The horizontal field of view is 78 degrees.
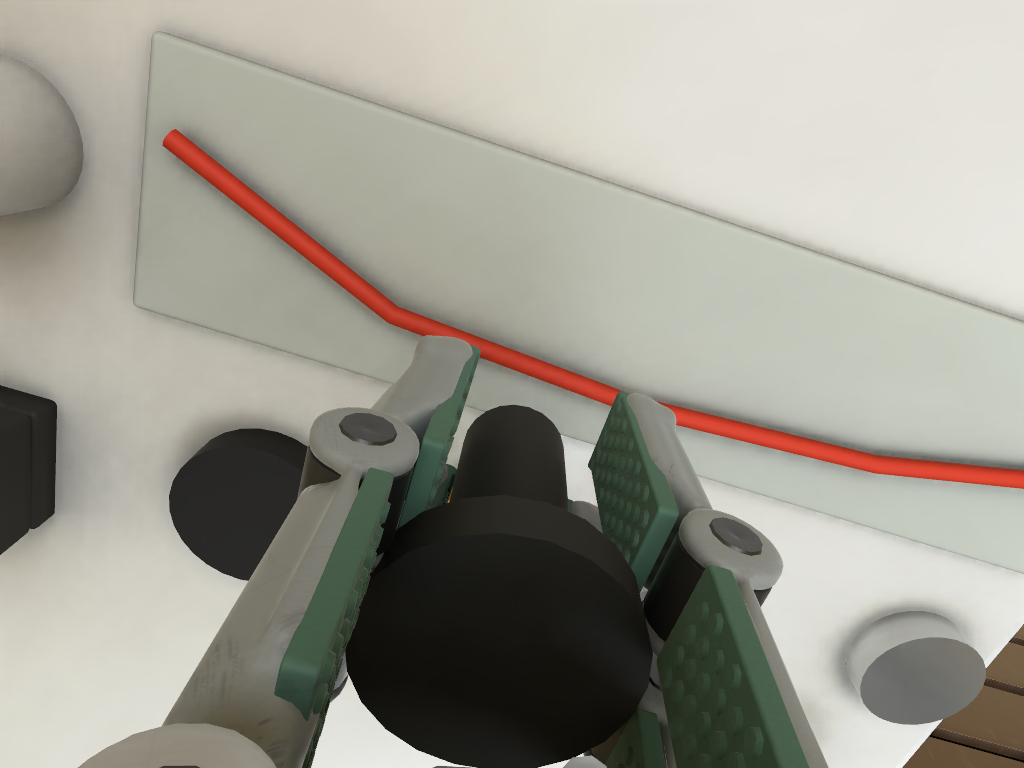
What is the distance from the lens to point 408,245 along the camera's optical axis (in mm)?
186

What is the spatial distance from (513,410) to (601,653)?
6.9 centimetres

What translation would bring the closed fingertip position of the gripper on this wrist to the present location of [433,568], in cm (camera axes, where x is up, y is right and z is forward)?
(-0.1, -1.2, -4.1)

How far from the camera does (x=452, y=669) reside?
100 millimetres

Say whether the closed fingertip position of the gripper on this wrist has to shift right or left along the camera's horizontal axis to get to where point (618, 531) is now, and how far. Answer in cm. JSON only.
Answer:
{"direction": "right", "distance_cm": 1.9}

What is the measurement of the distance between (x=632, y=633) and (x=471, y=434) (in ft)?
0.227

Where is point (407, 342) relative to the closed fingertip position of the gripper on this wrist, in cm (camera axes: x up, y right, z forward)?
(3.8, -3.3, 6.5)

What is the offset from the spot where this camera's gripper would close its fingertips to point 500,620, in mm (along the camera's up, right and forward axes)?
(-10, -2, -38)

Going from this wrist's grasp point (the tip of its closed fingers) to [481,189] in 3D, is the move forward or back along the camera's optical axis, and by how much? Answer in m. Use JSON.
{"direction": "forward", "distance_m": 0.046}

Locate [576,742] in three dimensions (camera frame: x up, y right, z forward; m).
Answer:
(-0.059, 0.011, 0.105)

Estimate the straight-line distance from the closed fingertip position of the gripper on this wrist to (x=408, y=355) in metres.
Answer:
0.082

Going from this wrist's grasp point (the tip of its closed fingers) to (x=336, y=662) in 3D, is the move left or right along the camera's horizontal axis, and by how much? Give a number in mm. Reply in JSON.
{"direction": "left", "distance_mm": 18}

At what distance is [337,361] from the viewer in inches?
7.95

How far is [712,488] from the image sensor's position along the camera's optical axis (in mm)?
220

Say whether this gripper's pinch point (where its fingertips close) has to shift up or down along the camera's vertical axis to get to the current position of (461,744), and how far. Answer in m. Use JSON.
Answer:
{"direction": "down", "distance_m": 0.035}

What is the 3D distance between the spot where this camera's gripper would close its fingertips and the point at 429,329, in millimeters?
74

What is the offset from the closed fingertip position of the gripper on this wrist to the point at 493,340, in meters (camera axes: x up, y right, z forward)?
(0.039, -0.006, 0.063)

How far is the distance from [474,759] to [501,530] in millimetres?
46

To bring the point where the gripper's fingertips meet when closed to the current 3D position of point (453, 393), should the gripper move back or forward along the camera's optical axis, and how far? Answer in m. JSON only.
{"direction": "back", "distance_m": 0.019}

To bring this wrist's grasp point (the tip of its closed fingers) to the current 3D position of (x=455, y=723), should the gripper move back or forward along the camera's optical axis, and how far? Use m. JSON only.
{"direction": "back", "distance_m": 0.030}
